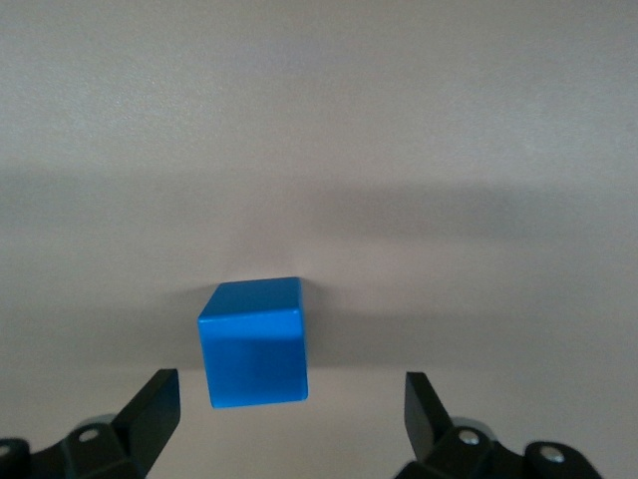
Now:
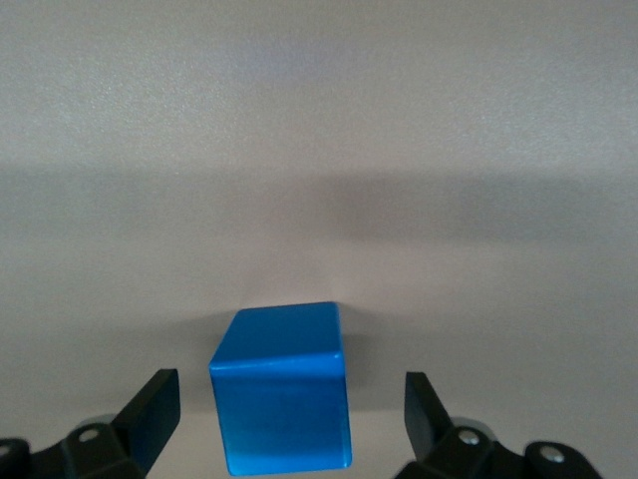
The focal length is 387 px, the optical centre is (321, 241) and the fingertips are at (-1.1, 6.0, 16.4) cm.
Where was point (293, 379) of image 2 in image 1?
[263, 330]
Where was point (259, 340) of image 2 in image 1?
[237, 303]
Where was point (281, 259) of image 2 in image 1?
[255, 243]
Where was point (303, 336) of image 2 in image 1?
[272, 300]
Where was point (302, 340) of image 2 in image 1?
[271, 302]
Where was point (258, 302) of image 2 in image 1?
[236, 277]
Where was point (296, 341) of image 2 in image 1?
[266, 303]
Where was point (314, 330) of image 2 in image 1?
[281, 295]
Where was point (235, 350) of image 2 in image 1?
[218, 309]
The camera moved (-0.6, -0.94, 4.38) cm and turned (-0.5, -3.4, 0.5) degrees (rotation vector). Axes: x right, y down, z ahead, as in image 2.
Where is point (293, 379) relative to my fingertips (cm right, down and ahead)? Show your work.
Same point in image 1: (263, 330)
Lens distortion: small
With the camera's turn undone = (263, 330) rotated by (0.5, 3.4, -0.5) degrees = (287, 326)
Parallax in y = 326 - 379 = -53 px
Pixels from centre = 326 - 241 = 85 px
Depth = (focal length × move down - pixels from centre × move ahead) / parallax = (387 × (-0.94) - 85 × 4.38) / (-53) = (-363.78 - 372.3) / (-53) = -736.08 / (-53) = 13.9 cm
Right of the camera = (x - centre x) × depth / focal length = (293 - 321) × 13.9 / 387 = -1.0 cm
Down from the camera = (y - centre y) × depth / focal length = (379 - 241) × 13.9 / 387 = 5.0 cm
From the fingertips = (right, down, depth) - fingertips = (-1.0, 5.0, 13.9) - (-1.1, 6.0, 16.4) = (0.1, -1.0, -2.5) cm
If I closed now, would that point be between the fingertips? maybe
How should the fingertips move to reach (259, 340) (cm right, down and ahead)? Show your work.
Same point in image 1: (237, 303)
Lens distortion: small
With the camera's turn undone = (237, 303) rotated by (0.5, 3.4, -0.5) degrees = (261, 300)
Parallax in y = 300 - 340 = -40 px
Pixels from centre = 300 - 241 = 59 px
Depth = (focal length × move down - pixels from centre × move ahead) / parallax = (387 × (-0.94) - 59 × 4.38) / (-40) = (-363.78 - 258.42) / (-40) = -622.2 / (-40) = 15.6 cm
Right of the camera = (x - centre x) × depth / focal length = (259 - 321) × 15.6 / 387 = -2.5 cm
Down from the camera = (y - centre y) × depth / focal length = (340 - 241) × 15.6 / 387 = 4.0 cm
From the fingertips = (right, down, depth) - fingertips = (-2.5, 4.0, 15.6) - (-1.1, 6.0, 16.4) = (-1.4, -2.0, -0.8) cm
If I closed now, would that point be between the fingertips? no
